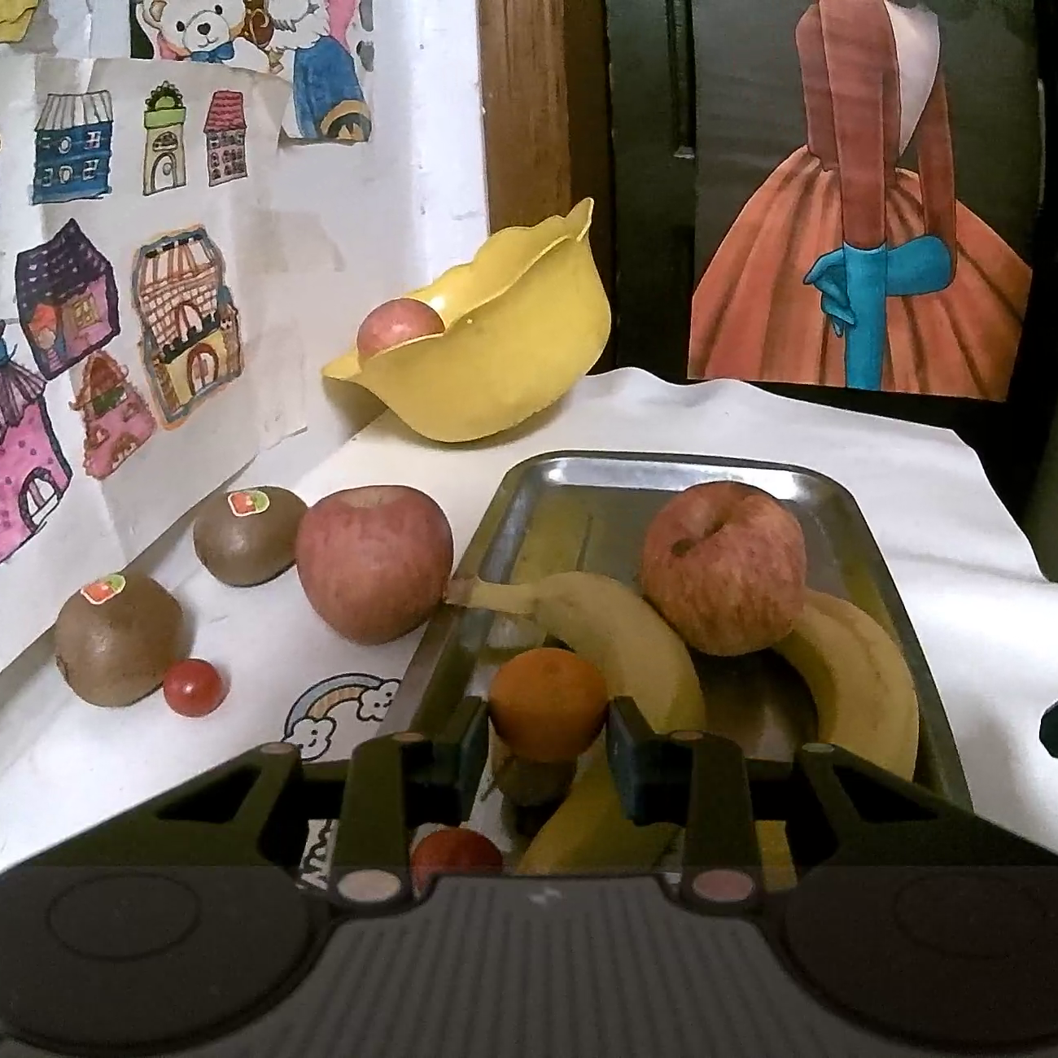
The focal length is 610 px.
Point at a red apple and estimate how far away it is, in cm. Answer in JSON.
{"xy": [376, 548], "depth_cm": 22.8}
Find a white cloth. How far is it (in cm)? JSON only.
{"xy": [1004, 637], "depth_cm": 23.1}
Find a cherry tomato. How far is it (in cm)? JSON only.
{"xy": [195, 688], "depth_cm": 20.9}
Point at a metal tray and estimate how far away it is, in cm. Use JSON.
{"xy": [566, 509], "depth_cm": 33.8}
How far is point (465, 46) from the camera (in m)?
0.399
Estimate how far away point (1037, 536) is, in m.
0.852
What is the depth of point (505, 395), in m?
0.366
